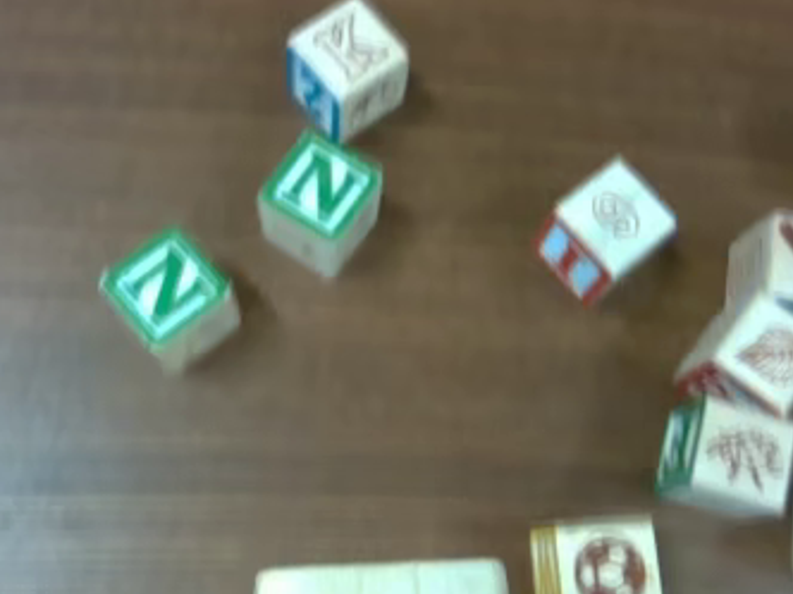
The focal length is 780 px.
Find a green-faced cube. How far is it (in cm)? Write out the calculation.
Position in the image: (321, 196)
Opposite edges: (286, 253), (353, 154)
Apparent size = √((353 - 286)² + (253 - 154)²) = 120 px
Actual size ≈ 4.0 cm
Distance from the camera = focal length × actual size / apparent size = 780 × 4.0 / 120 = 26.0 cm
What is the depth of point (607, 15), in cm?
30.2
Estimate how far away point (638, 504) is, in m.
0.261
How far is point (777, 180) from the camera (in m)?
0.291
